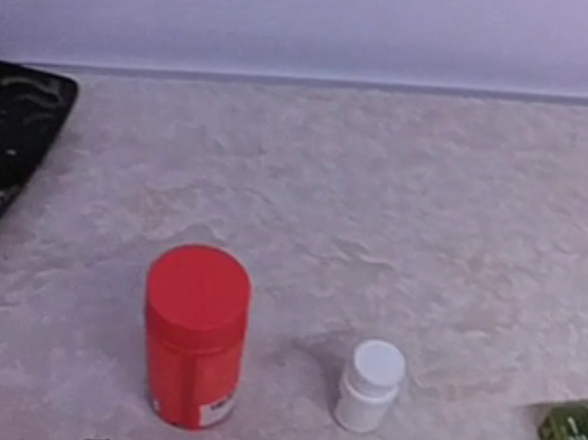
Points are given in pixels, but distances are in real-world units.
Question: Between the spot at pixel column 480, row 127 and the spot at pixel column 433, row 202, how far is it? Round it. Spell it out.
Answer: thirteen centimetres

Question: Between the spot at pixel column 218, row 373 and the spot at pixel column 97, row 56, how far is it? Round it. Spell it out.
Answer: thirty-nine centimetres

Question: Between the spot at pixel column 164, row 75 and the spot at pixel column 342, row 342, how far is it? Round it. Spell it out.
Answer: thirty-two centimetres

Question: Work out how far the spot at pixel column 218, row 373 is from the camera's viewpoint. Round it. Spell it out.
Answer: thirty-five centimetres

Question: Estimate the camera's range to the spot at pixel column 433, row 202. Round it. Spell it out.
Answer: fifty-six centimetres

Question: Please report the distance between the lens and the spot at pixel column 97, row 56. Round it. Spell it out.
Answer: sixty-three centimetres

